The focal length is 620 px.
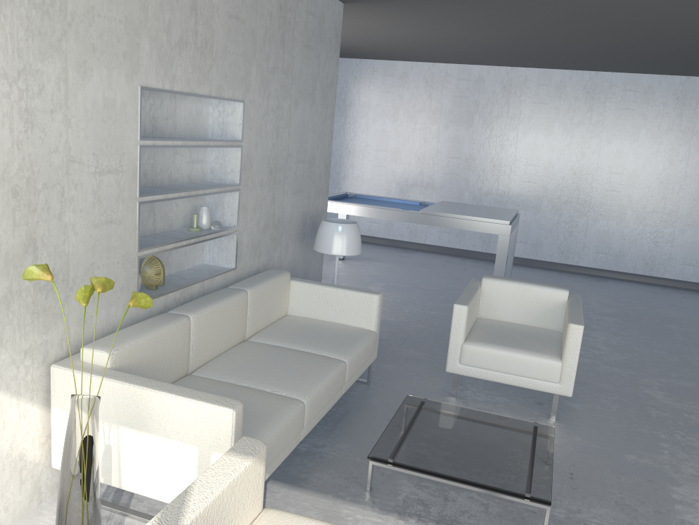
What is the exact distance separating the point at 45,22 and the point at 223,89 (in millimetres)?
1224

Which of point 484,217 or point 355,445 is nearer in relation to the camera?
point 355,445

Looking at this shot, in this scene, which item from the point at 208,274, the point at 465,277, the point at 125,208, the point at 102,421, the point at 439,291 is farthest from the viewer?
the point at 465,277

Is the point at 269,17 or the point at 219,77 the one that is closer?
the point at 219,77

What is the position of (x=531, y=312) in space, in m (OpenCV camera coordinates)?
(1.23, 0.34, 4.19)

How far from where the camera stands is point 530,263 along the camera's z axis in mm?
8155

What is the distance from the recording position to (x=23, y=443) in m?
2.37

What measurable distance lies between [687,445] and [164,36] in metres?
3.48

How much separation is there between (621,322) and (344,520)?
4.26 m

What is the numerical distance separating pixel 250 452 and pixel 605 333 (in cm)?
443

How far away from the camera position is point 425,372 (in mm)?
4236

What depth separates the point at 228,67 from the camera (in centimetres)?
335

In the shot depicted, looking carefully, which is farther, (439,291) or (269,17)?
(439,291)

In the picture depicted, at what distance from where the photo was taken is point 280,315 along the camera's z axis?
391 cm

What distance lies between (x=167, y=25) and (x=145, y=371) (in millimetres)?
1537

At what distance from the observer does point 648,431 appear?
3.64 metres

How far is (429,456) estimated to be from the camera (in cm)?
276

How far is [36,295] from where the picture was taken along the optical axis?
2318 mm

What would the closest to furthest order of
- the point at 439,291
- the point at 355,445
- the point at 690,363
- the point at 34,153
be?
the point at 34,153
the point at 355,445
the point at 690,363
the point at 439,291

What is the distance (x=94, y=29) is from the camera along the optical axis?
2.39 m

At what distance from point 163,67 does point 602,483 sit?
2.85 meters

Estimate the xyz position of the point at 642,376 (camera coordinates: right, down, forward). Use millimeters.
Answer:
(2131, 826, 4534)

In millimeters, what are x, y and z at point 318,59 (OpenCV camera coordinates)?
(-220, -1460, 4486)
